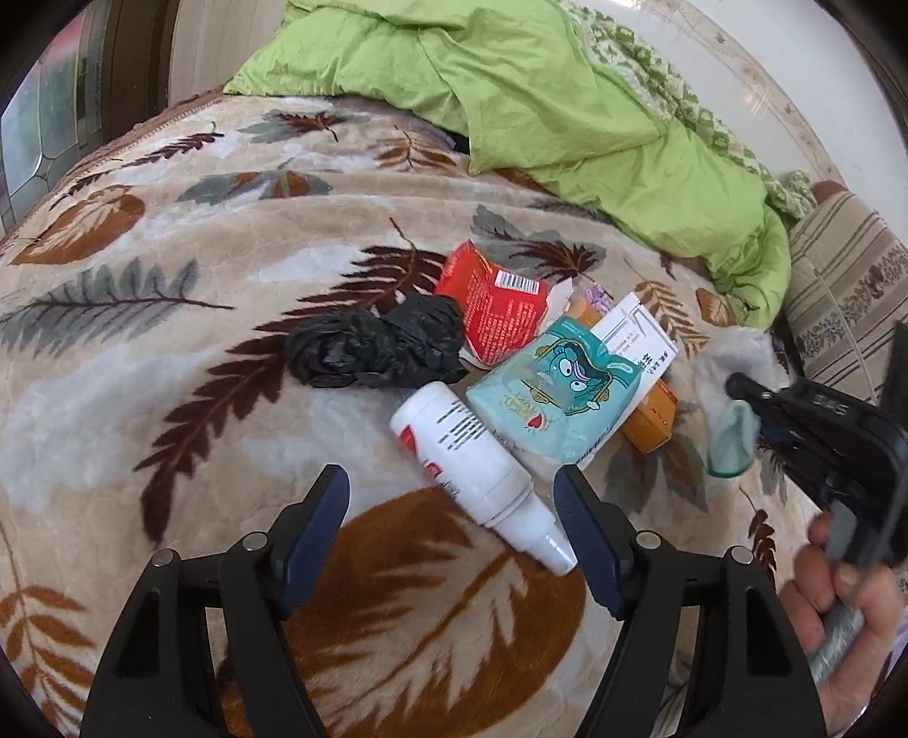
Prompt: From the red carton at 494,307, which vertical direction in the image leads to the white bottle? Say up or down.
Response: Down

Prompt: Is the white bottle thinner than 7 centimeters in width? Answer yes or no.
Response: Yes

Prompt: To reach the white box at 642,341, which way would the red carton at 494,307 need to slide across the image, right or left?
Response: Right

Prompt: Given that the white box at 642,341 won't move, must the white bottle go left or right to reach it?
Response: Right

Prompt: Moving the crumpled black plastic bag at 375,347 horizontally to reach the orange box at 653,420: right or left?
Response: Right

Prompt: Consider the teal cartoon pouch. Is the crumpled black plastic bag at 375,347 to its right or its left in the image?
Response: Left

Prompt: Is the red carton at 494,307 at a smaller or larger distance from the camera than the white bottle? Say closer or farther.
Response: Farther

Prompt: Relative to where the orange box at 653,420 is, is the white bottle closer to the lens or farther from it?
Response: Closer

